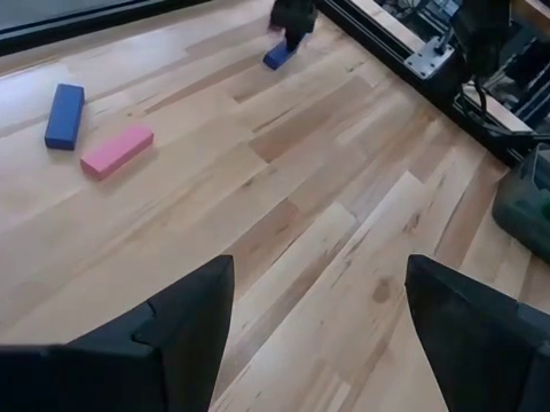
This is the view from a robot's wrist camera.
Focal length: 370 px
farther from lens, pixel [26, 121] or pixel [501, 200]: pixel [501, 200]
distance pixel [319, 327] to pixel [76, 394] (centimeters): 34.4
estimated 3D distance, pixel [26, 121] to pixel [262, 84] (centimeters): 29.1
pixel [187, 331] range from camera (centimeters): 6.8
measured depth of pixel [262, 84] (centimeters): 53.0
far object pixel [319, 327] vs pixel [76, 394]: pixel [319, 327]
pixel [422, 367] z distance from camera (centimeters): 37.6
